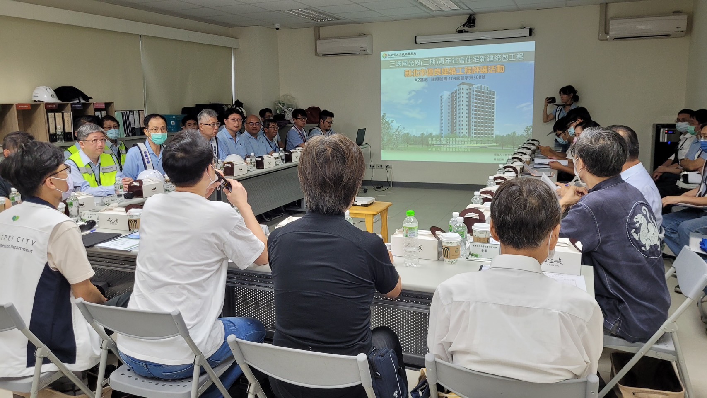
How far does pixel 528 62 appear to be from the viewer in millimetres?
7633

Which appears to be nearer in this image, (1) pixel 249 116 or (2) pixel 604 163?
(2) pixel 604 163

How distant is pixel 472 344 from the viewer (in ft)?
4.10

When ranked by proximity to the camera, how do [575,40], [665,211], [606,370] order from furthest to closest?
[575,40], [665,211], [606,370]

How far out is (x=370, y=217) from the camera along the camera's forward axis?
4266mm

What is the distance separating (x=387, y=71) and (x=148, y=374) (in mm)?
7423

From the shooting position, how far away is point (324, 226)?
5.00 ft

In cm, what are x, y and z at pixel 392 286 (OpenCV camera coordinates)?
(13, 28, 159)

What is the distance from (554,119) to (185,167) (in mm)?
6910

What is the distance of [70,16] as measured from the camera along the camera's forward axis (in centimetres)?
574

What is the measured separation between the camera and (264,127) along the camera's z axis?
23.2ft

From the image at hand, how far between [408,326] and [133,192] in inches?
95.5

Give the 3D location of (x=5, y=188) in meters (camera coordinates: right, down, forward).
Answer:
(-2.36, -0.07, 3.34)

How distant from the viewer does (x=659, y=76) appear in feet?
23.0

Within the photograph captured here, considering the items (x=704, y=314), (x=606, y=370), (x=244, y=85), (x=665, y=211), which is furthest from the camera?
(x=244, y=85)

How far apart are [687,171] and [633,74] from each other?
279 centimetres

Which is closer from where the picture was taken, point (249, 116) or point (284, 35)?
point (249, 116)

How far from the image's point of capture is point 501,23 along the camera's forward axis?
24.9ft

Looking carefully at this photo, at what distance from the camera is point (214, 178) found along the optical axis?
2092 millimetres

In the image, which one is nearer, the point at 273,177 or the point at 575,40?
the point at 273,177

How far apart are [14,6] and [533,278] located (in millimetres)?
6022

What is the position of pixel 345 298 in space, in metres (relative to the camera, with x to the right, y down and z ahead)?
(-0.02, 0.30, 1.49)

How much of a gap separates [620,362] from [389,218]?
4167 millimetres
